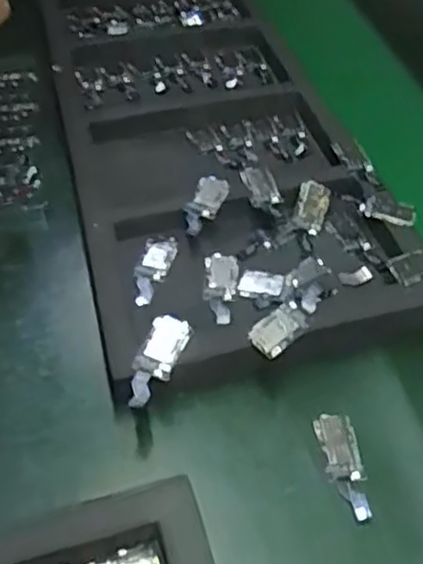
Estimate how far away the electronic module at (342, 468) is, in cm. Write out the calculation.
Edges: (329, 414), (361, 524)
Real size ≈ 6.4 cm
Size in the image = √((361 - 329)² + (524 - 414)²) = 115 px
Focal length ≈ 680 px
Distance from the camera = focal length × real size / size in the image = 680 × 6.4 / 115 = 37.8 cm
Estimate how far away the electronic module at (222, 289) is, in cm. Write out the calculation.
Edges: (220, 253), (220, 326)
Real size ≈ 4.9 cm
Size in the image = 326 - 253 = 73 px
Distance from the camera = focal length × real size / size in the image = 680 × 4.9 / 73 = 45.6 cm
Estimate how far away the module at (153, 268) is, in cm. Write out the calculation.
Edges: (169, 237), (138, 306)
Real size ≈ 5.2 cm
Size in the image = √((169 - 138)² + (306 - 237)²) = 76 px
Distance from the camera = focal length × real size / size in the image = 680 × 5.2 / 76 = 46.5 cm
